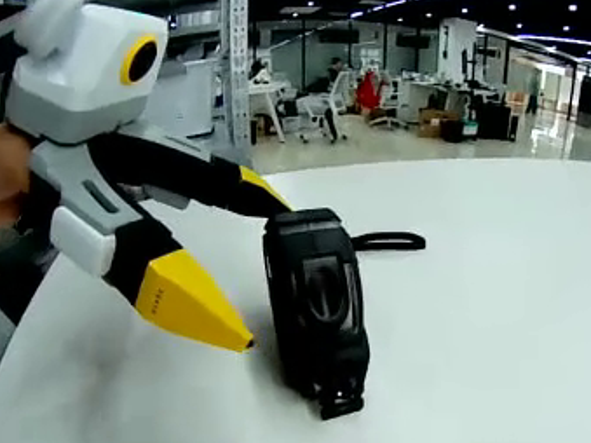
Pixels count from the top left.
Input: Depth comparison between the surface at [539, 77] and the surface at [72, 154]: which is farther?
Output: The surface at [539, 77], I'd say.
Input: Depth comparison between the surface at [541, 131] and the surface at [354, 30]: which is farther?
Output: The surface at [354, 30], I'd say.
Input: Depth comparison between the surface at [321, 133] and the surface at [438, 238]: which is farther?
Output: The surface at [321, 133], I'd say.
Input: What is the direct line distance between the surface at [438, 238] and the surface at [354, 30]?
Output: Around 6.54 metres, point to point.
